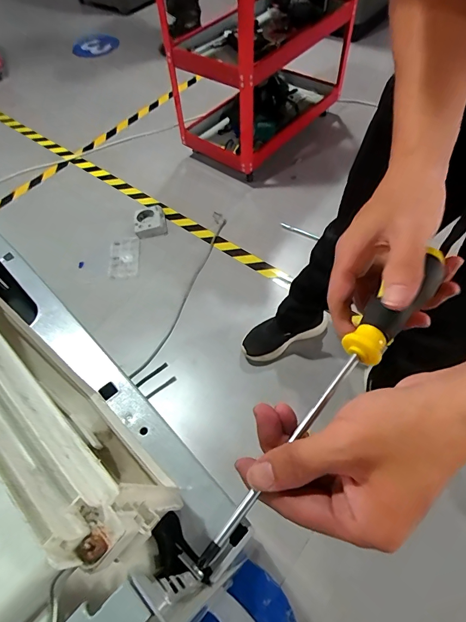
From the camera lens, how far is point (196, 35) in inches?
49.73

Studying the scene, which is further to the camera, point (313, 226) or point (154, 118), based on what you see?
point (154, 118)

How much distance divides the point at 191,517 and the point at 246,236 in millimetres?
1170

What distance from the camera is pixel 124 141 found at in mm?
1638

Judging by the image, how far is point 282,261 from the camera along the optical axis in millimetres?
1295

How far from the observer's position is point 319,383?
3.380 ft

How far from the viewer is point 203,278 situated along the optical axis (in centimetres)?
117.1

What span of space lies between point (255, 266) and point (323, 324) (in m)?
0.308

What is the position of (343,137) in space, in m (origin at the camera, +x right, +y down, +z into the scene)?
(0.468, -0.733, 1.532)

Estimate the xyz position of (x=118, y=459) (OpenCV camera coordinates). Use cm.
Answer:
(-6.7, 8.8, 21.4)

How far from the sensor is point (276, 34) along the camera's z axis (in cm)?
131.1

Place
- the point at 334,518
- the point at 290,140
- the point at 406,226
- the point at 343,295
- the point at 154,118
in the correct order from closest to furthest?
the point at 334,518, the point at 406,226, the point at 343,295, the point at 290,140, the point at 154,118

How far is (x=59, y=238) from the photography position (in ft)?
4.355

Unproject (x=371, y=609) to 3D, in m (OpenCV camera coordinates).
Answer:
(0.285, 0.614, 0.755)

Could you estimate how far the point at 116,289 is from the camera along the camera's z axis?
3.800 feet

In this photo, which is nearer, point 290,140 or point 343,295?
point 343,295

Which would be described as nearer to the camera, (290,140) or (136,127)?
(290,140)

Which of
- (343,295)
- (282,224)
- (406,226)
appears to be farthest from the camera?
(282,224)

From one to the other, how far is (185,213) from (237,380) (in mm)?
687

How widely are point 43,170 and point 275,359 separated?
52.86 inches

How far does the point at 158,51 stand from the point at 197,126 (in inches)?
50.28

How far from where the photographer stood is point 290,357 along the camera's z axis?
3.360ft

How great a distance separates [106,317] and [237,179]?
76.1 centimetres
